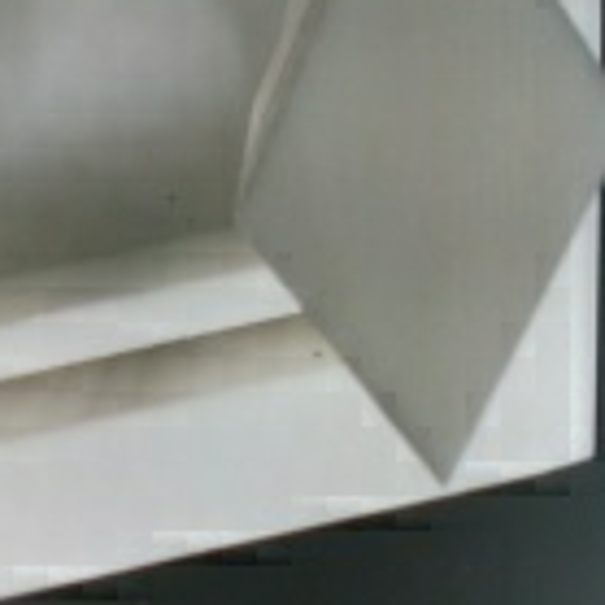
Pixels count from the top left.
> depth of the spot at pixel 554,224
About 74 millimeters.
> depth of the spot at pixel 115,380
About 144 millimeters.
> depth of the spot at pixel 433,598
About 184 millimeters.
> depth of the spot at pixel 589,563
About 184 millimeters.
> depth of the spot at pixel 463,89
About 71 millimeters.
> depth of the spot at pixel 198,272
About 138 millimeters.
